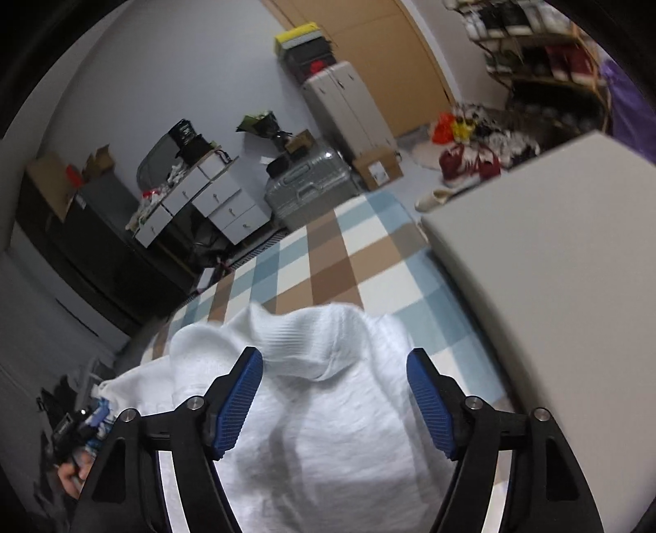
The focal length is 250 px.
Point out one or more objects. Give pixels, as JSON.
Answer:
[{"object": "grey sweatshirt", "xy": [328, 430]}]

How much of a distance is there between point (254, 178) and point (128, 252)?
1.204m

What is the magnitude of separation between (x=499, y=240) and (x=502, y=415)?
167 millimetres

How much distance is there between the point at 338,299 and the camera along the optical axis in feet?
1.073

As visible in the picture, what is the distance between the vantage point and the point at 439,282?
265mm

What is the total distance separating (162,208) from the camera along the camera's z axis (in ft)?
4.751

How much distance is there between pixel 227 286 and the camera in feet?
1.731

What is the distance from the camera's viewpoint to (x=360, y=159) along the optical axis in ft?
4.574

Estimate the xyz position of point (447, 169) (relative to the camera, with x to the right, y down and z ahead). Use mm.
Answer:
(542, -551, 1061)

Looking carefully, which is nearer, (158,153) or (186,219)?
(158,153)

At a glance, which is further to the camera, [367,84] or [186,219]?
[186,219]

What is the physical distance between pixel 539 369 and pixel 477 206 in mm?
177

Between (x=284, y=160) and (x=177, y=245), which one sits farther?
(x=177, y=245)

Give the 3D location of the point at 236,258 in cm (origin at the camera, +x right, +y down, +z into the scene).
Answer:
(-73.1, -17.7, 177.6)

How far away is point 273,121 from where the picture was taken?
1.480 meters

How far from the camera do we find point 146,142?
143.5 centimetres

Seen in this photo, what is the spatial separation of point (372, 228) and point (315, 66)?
146.5cm

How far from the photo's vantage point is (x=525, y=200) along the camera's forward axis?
0.195 m
